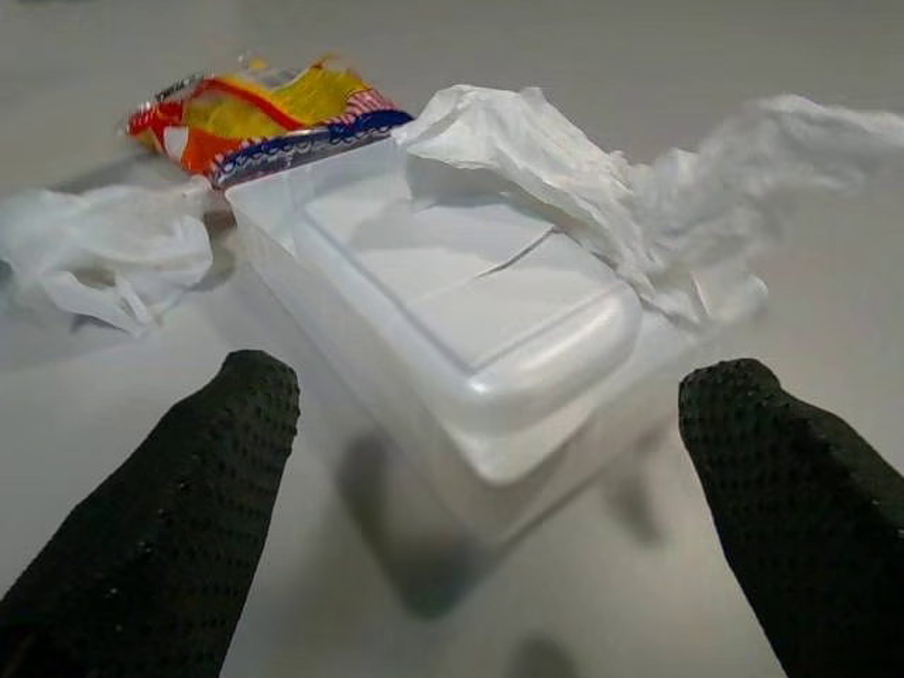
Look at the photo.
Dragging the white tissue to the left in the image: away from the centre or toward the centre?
away from the centre
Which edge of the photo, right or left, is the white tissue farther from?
right
